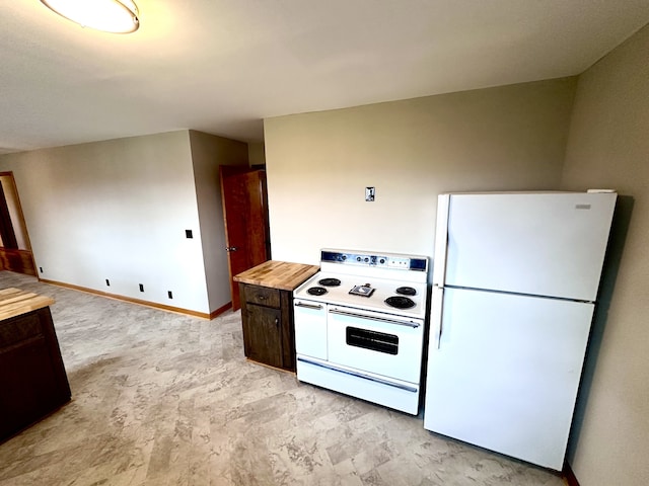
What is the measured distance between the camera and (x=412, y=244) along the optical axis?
2.31 metres

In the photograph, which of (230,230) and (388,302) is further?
(230,230)

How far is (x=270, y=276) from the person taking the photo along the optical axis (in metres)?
2.40

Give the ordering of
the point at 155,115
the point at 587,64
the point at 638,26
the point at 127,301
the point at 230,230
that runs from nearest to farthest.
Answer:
the point at 638,26 → the point at 587,64 → the point at 155,115 → the point at 230,230 → the point at 127,301

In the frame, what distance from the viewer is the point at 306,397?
2.15m

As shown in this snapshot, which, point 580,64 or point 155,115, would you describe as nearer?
point 580,64

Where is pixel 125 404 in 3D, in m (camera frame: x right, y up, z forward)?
(-1.64, -1.33, 2.10)

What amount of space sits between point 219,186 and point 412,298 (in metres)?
2.85

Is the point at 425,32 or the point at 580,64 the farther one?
the point at 580,64

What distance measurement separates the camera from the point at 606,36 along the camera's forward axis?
49.5 inches

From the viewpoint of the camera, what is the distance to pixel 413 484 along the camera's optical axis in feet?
4.91

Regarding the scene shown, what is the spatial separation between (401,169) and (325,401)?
2073mm

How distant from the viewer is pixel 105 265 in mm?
4062

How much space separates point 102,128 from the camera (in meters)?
2.82

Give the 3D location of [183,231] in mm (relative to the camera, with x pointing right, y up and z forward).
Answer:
(-1834, 151, 3316)

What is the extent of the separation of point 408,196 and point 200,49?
178cm

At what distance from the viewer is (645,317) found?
3.59 feet

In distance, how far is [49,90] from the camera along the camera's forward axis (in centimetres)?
175

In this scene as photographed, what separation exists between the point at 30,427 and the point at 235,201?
261 centimetres

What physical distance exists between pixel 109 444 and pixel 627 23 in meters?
3.76

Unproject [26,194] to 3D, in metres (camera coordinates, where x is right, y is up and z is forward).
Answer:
(-5.24, 0.85, 4.50)

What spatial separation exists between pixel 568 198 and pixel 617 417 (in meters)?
1.06

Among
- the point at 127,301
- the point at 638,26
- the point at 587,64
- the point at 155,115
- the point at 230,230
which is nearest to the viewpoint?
the point at 638,26
